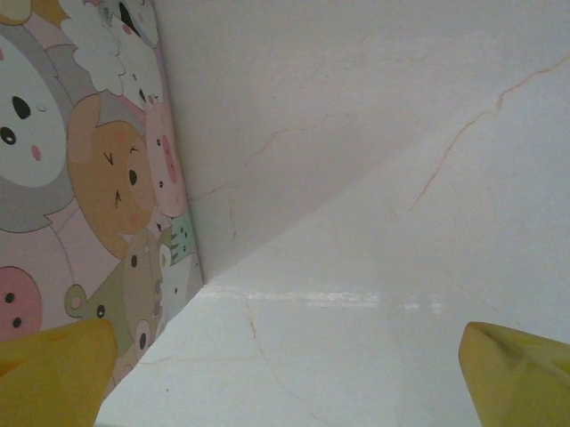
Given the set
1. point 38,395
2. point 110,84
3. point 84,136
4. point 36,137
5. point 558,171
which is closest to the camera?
point 38,395

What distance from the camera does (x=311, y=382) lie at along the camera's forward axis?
0.270 m

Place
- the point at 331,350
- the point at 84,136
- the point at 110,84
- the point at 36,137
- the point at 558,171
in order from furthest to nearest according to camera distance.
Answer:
the point at 331,350 > the point at 558,171 > the point at 110,84 > the point at 84,136 > the point at 36,137

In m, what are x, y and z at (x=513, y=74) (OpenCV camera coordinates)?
(0.136, -0.082, 0.205)

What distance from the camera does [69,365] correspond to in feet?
0.251

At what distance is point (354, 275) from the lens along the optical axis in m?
0.246

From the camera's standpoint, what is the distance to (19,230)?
0.107 metres

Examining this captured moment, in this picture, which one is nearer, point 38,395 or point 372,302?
point 38,395

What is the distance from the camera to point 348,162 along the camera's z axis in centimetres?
23.1

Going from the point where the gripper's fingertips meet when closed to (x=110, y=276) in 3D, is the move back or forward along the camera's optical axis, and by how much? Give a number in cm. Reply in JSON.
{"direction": "forward", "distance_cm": 5.4}

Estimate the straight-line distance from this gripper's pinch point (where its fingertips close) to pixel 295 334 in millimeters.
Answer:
179

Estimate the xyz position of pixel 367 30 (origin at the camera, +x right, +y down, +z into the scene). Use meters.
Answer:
(0.051, -0.112, 0.213)

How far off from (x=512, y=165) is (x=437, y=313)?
0.356 ft

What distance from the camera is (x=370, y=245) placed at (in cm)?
24.0

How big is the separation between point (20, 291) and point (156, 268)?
0.279 ft

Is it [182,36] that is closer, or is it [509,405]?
[509,405]

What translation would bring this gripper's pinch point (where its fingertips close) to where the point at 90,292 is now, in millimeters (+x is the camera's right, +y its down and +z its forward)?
(-76, -3, 40)

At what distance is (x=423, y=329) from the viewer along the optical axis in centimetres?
24.6

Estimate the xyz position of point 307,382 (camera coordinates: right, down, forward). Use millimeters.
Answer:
(19, 131, 270)

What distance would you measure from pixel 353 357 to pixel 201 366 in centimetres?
12.2

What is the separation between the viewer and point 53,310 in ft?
0.380

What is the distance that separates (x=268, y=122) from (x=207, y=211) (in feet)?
0.254

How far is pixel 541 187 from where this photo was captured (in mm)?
215

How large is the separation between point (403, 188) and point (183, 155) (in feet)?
0.502

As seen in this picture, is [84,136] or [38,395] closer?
[38,395]

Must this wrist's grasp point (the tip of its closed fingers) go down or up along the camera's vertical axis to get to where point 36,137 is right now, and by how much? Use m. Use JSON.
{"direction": "up", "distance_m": 0.060}

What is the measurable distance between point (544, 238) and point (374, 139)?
125 millimetres
